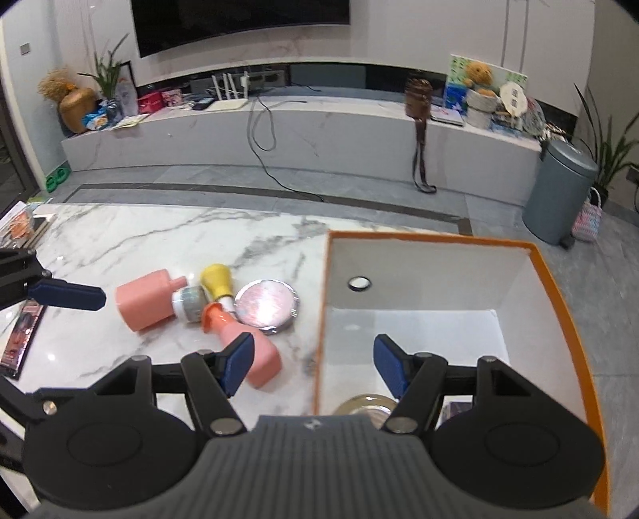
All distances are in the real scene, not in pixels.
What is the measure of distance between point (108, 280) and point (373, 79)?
4.548 ft

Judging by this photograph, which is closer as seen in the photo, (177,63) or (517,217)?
(517,217)

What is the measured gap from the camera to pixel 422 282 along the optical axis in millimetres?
293

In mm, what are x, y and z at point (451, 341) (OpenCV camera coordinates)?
(150, 81, 301)

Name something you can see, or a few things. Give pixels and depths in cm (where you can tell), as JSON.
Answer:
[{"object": "round shiny lid", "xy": [363, 403], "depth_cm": 24.1}, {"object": "booklet", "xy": [22, 335]}, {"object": "small ring", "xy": [359, 283]}, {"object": "marble table", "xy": [120, 247], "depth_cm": 43.7}, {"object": "orange box", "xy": [559, 303], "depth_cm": 19.5}, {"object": "grey bin", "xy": [559, 191], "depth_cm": 83.5}]

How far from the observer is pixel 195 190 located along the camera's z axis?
1314mm

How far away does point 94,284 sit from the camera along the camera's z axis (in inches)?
14.96

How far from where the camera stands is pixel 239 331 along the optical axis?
276 mm

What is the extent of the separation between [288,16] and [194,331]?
1316 millimetres

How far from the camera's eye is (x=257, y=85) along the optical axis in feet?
4.19

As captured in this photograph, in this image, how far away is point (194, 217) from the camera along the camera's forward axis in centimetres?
47.7

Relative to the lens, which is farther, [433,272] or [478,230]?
[478,230]

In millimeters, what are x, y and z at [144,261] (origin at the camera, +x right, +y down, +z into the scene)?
(-263, -11, 410)

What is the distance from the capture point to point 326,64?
1.21 meters

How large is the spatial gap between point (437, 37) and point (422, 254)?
1.27 m

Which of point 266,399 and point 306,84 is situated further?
point 306,84

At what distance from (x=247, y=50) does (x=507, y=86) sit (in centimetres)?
124.8

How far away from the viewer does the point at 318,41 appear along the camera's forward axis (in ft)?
3.59
